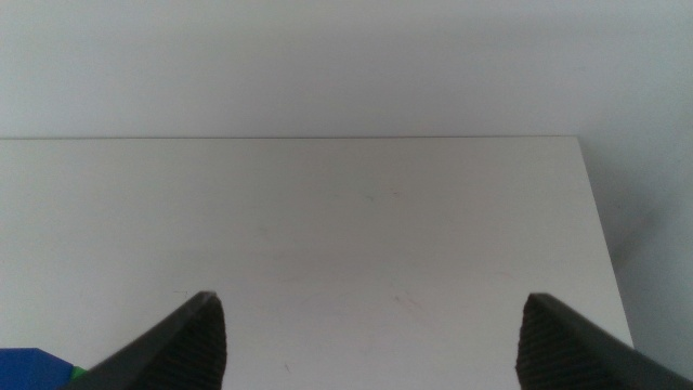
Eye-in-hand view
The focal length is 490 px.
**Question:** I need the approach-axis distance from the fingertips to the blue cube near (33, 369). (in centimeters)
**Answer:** Roughly 19.8 centimetres

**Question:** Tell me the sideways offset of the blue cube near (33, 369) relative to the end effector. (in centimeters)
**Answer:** 24.3 centimetres left

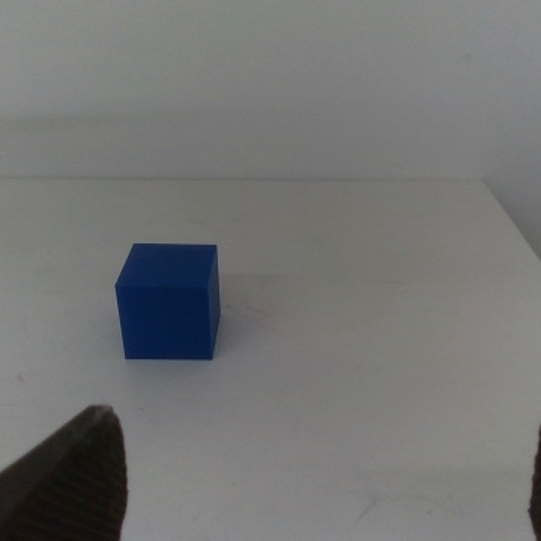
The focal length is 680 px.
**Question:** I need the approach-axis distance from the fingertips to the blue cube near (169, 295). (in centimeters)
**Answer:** Roughly 25.3 centimetres

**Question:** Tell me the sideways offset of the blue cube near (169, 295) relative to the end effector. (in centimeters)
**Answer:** 8.0 centimetres left

